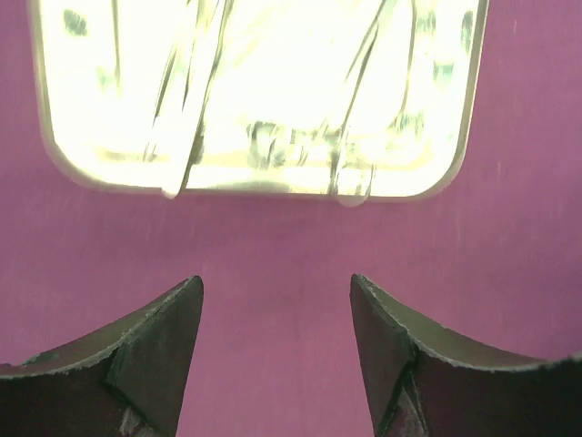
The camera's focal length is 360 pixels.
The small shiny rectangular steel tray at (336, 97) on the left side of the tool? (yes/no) no
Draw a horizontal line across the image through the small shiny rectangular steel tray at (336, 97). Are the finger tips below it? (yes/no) Yes.
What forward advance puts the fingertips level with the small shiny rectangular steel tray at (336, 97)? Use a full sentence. Looking down the gripper's axis, the fingertips are behind the small shiny rectangular steel tray at (336, 97) by 11.4cm.
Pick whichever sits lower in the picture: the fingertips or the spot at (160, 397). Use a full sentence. In the picture, the spot at (160, 397) appears lower than the fingertips.
